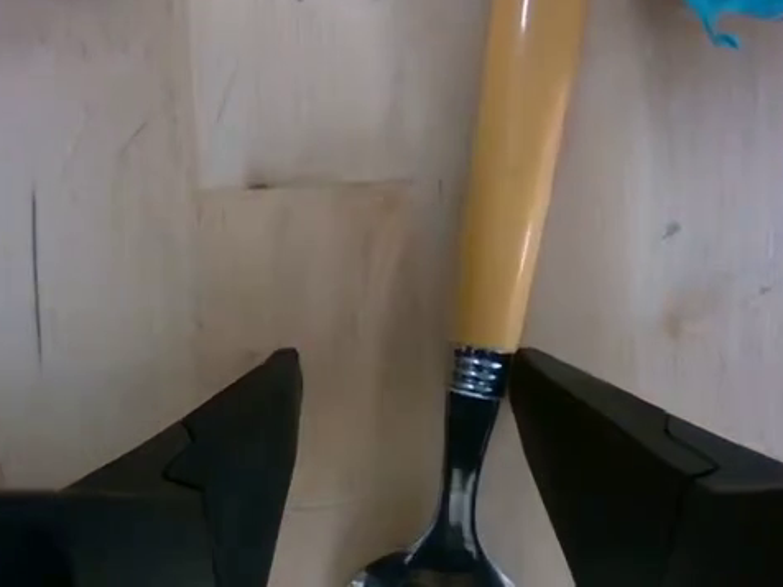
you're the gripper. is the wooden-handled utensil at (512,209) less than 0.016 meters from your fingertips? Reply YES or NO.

NO.

